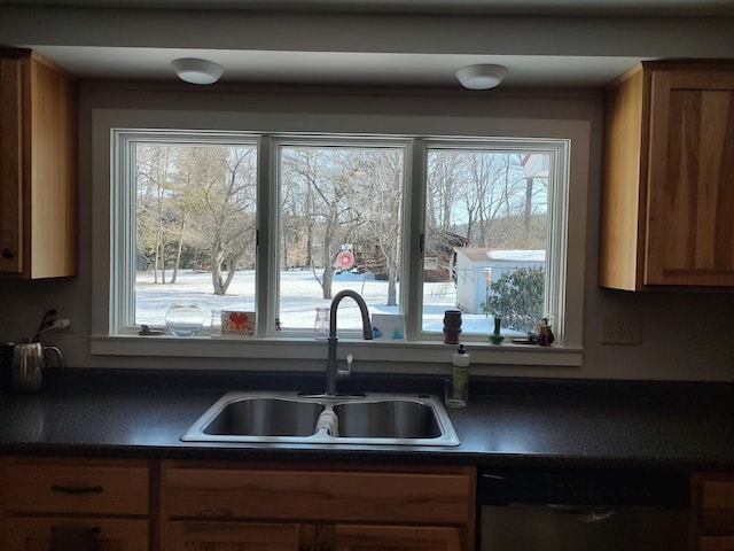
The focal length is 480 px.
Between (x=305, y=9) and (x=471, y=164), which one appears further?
(x=471, y=164)

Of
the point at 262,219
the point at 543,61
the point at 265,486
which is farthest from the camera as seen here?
the point at 262,219

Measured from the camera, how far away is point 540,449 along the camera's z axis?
142 cm

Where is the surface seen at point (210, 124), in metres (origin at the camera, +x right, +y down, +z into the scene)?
(-0.63, -0.61, 1.95)

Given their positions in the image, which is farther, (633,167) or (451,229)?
(451,229)

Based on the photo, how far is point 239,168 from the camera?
6.77 ft

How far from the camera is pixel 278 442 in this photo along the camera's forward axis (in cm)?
142

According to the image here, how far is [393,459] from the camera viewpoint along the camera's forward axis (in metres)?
1.38

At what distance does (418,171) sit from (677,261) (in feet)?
3.28

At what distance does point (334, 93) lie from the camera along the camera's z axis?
195 centimetres

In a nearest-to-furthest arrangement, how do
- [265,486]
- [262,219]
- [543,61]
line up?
1. [265,486]
2. [543,61]
3. [262,219]

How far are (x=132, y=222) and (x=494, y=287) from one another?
5.21 ft

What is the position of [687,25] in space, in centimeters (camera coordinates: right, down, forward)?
(106, -83, 161)

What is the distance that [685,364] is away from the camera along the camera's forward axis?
198 cm

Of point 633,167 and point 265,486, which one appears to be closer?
point 265,486

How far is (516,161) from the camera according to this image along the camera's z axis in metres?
2.07

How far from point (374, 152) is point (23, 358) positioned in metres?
1.59

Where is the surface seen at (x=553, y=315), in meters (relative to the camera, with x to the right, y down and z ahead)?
(0.79, 0.17, 2.05)

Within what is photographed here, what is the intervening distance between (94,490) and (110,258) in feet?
3.12

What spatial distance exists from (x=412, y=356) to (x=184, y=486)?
970mm

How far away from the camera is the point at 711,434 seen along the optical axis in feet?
5.19

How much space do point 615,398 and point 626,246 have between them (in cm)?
66

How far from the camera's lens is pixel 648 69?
1.63m
